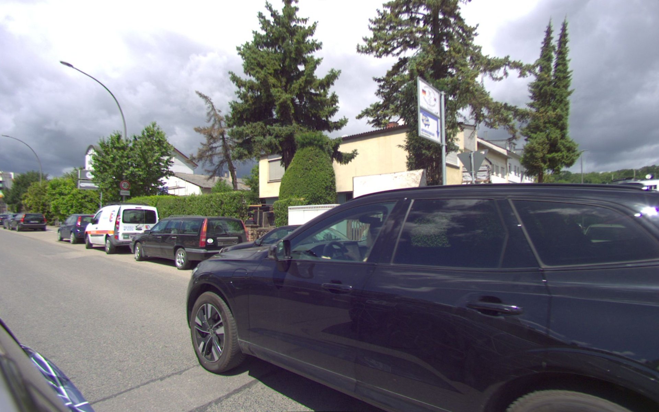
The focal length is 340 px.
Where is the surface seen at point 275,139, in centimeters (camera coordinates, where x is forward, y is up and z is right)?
(1433, 265, -205)

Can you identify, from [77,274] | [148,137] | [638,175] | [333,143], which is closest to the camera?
[638,175]

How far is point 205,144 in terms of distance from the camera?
56.4 ft

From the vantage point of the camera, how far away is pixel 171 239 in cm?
935

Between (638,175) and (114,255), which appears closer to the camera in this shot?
(638,175)

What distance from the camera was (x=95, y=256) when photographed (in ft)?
38.5

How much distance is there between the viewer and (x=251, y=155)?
49.4ft

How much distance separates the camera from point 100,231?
1315 centimetres

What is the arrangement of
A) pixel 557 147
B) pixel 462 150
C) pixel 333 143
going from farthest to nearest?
pixel 557 147 > pixel 333 143 > pixel 462 150

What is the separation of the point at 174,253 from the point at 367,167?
13728 millimetres

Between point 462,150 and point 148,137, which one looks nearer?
point 462,150

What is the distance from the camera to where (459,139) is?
33.2ft

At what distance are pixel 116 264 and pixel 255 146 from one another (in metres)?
7.33

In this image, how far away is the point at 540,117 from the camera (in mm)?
12662

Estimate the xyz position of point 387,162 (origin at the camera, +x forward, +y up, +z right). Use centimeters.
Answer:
(1996, 241, 369)

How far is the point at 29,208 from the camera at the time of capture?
46133mm

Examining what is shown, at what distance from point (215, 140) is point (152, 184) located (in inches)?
376

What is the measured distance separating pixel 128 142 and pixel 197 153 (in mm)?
9491

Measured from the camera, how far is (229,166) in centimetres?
1787

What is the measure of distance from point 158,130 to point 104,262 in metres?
15.8

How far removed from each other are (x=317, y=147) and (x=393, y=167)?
8398 millimetres

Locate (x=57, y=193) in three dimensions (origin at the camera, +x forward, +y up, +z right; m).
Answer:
(33.23, 1.11, -25.89)

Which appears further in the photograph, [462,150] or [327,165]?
[327,165]
